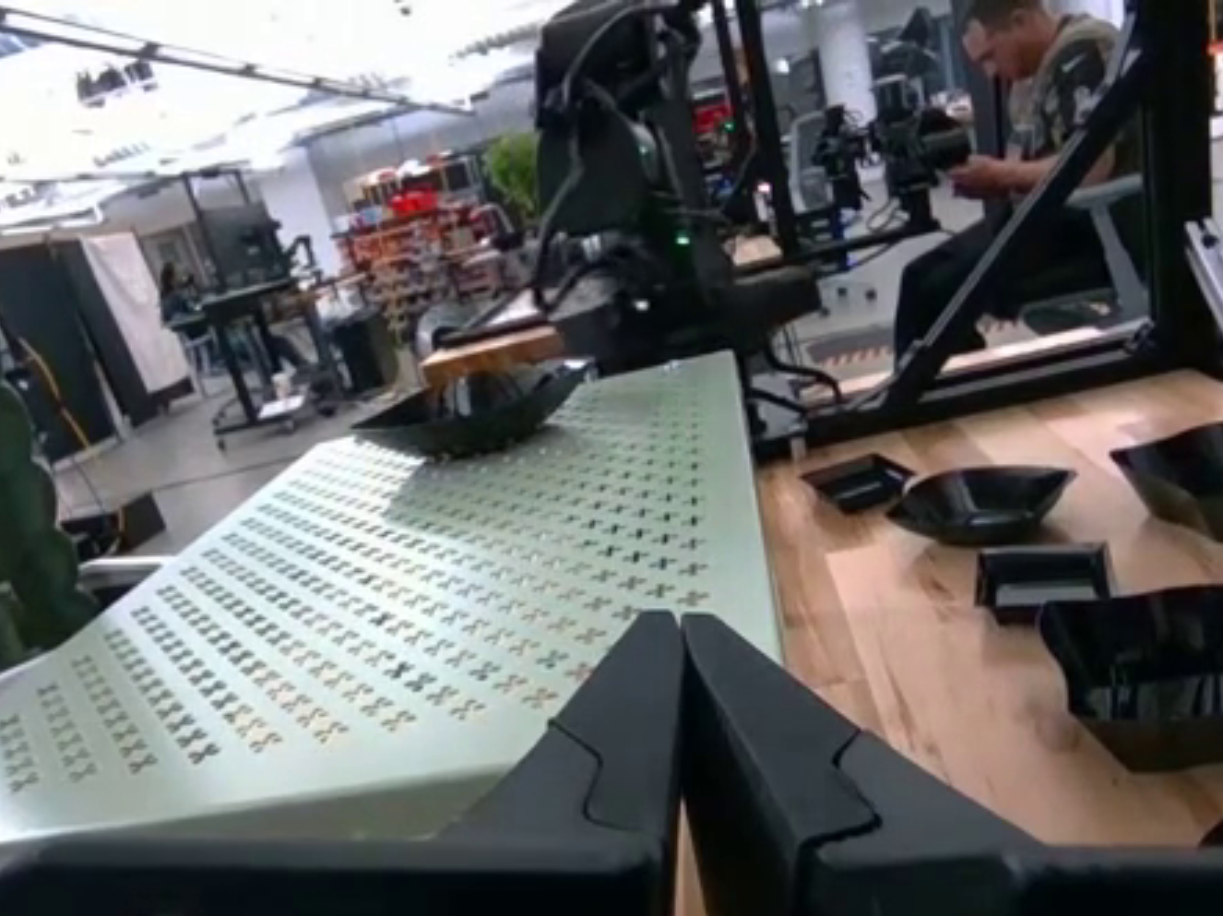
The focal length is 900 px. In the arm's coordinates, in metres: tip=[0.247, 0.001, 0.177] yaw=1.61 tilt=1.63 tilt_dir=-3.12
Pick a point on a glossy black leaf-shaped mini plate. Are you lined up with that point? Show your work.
Glossy black leaf-shaped mini plate: pixel (1202, 687)
Where the gripper would land, going straight down: below the image
Offset right in the image ≈ 0.235 m
Offset up in the image ≈ 0.294 m
Image right, in the arm's axes = (cos(yaw), sin(yaw)) = (cos(1.61), sin(1.61)) = (-0.039, 0.999)
Image up, in the arm's axes = (-sin(yaw), cos(yaw)) = (-0.999, -0.039)
Move = offset right × image right + offset up × image up = 0.235 × (-0.039, 0.999) + 0.294 × (-0.999, -0.039) = (-0.303, 0.223) m
New position = tip + move = (0.247, 0.001) + (-0.303, 0.223) = (-0.056, 0.224) m
Length of the move = √((-0.303)² + 0.223²) = 0.376 m
Lined up (within 0.02 m)? 0.376 ≥ 0.02, so no
